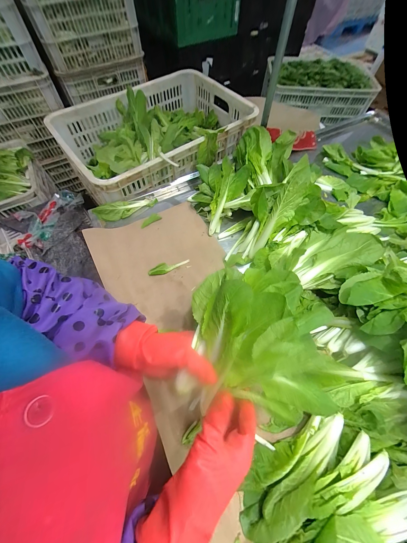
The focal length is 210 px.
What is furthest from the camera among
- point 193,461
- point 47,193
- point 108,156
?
point 47,193

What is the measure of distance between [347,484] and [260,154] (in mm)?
650

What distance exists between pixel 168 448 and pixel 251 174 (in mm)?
581

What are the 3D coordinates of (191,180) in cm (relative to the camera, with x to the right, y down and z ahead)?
(-3.5, -26.8, 62.0)

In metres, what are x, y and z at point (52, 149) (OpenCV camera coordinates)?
(-0.736, -0.597, 1.031)

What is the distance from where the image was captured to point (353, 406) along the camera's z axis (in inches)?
12.98

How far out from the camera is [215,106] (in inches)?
32.32

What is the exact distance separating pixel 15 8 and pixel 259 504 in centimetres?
148.1

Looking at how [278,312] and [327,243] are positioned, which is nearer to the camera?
[278,312]

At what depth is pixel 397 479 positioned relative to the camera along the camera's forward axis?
0.936 feet

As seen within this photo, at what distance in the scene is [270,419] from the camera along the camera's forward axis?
35.7cm

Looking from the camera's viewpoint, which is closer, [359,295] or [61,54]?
[359,295]

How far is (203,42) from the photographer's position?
3.516ft

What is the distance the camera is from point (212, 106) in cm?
83.4

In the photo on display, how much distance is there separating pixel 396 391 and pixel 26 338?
48.7 centimetres

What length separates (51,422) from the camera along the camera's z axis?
0.504ft

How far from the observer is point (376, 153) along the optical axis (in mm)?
605

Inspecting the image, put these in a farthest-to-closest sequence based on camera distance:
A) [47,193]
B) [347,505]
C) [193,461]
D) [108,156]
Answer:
[47,193] → [108,156] → [347,505] → [193,461]

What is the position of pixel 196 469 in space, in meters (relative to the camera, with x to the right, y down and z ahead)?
(-0.007, 0.193, 0.207)

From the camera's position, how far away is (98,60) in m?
0.856

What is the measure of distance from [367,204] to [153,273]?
0.630 m

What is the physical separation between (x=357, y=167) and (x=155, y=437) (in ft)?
2.688

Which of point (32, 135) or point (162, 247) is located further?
point (32, 135)
